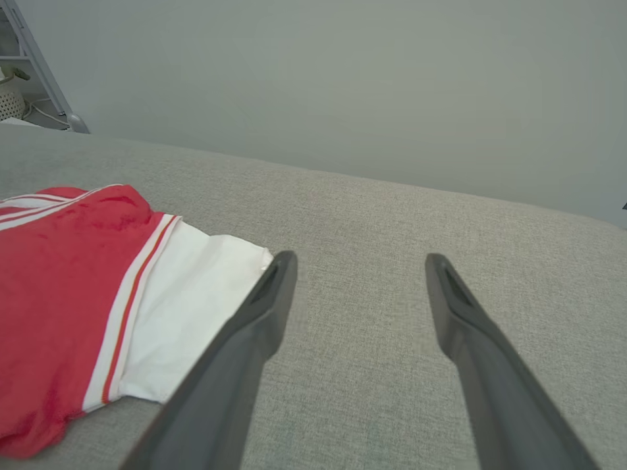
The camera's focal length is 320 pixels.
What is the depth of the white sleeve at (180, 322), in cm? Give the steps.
Real size ≈ 13.4 cm
Edges: (140, 397), (227, 235)
Size in pixels = √((227 − 140)² + (397 − 235)²) = 184 px
Depth = focal length × real size ÷ size in pixels = 320 × 13.4 ÷ 184 = 23.3 cm
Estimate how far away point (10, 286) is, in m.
0.197
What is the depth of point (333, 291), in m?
0.256
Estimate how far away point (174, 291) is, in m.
0.236
